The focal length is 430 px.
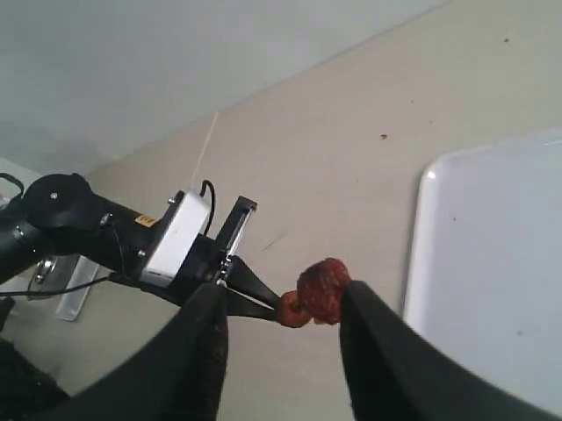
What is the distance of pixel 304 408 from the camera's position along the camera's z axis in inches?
19.08

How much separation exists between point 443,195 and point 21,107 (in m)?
1.355

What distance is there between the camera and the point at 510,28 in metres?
0.514

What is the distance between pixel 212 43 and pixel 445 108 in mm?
485

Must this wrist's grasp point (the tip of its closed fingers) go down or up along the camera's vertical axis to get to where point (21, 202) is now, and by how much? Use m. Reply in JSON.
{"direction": "up", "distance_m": 0.026}

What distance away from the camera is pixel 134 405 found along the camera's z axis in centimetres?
6.4

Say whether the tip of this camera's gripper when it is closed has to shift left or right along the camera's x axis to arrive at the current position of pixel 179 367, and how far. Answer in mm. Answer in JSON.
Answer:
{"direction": "left", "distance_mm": 19}

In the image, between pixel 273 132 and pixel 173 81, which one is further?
pixel 173 81

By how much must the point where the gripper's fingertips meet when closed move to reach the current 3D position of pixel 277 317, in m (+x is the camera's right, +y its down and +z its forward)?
(-0.003, 0.063, 0.216)

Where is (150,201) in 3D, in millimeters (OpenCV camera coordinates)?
(-332, 20, 1120)

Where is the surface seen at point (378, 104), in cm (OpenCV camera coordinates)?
(14.4, -12.9, 62.8)

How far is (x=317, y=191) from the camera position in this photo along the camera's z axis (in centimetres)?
64.0

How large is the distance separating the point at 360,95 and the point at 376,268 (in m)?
0.295

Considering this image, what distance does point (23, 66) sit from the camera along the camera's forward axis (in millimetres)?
1113

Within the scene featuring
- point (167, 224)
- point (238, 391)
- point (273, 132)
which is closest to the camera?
point (167, 224)

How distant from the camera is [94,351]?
95.3 cm

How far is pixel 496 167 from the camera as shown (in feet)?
1.457

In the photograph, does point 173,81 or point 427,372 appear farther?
point 173,81

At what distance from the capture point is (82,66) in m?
1.039

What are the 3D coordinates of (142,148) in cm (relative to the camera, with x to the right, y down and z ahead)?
(-43.4, -14.2, 137.8)

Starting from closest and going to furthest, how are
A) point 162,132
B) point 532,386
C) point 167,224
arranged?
point 167,224 → point 532,386 → point 162,132

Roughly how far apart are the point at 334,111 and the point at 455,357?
0.424 meters

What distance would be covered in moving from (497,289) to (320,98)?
45.9 cm

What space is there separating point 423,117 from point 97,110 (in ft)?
3.237

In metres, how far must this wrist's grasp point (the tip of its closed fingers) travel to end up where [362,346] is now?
0.030

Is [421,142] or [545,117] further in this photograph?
[421,142]

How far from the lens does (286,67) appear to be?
0.846m
